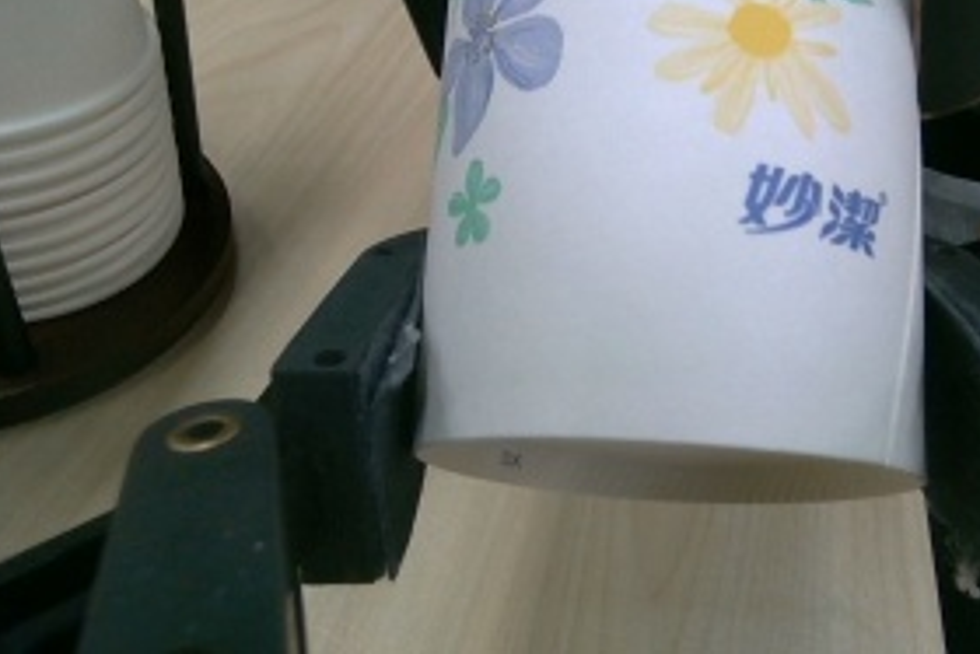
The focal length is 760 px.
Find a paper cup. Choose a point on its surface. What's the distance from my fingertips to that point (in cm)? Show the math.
Where the fingertips would meet: pixel (650, 284), depth ≈ 11.4 cm
Paper cup: pixel (673, 257), depth ≈ 6.8 cm
Forward = object depth − fingertip depth = 6.8 − 11.4 = -4.6 cm
Right of the fingertips ≈ -0.2 cm
Down from the fingertips ≈ -0.5 cm
Total distance = √(forward² + right² + down²) = √((-4.6)² + (-0.2)² + (-0.5)²) = 4.6 cm
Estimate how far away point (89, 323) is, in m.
0.172
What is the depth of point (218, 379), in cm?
18.3
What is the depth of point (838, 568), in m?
0.186
